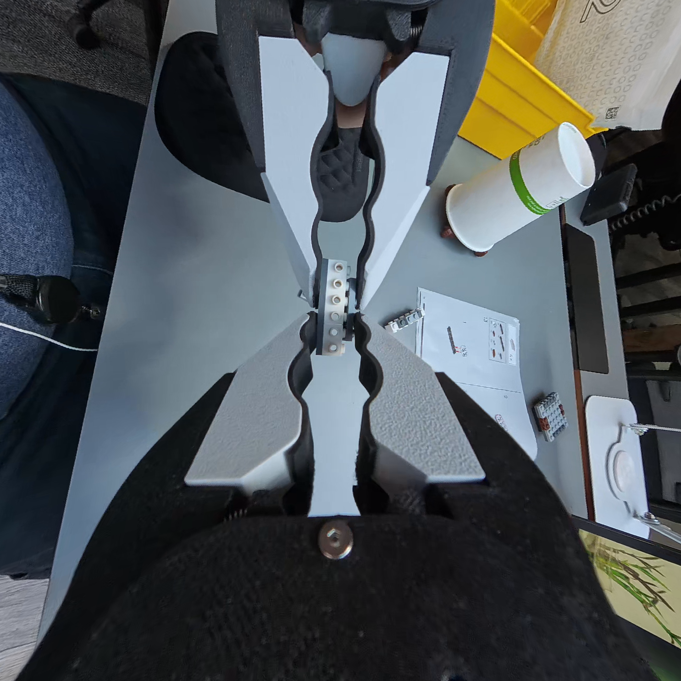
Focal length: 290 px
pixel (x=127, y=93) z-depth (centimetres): 88
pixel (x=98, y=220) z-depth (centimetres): 25
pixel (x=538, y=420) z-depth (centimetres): 37
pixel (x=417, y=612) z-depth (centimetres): 4
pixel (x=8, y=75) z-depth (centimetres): 26
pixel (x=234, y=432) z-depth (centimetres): 7
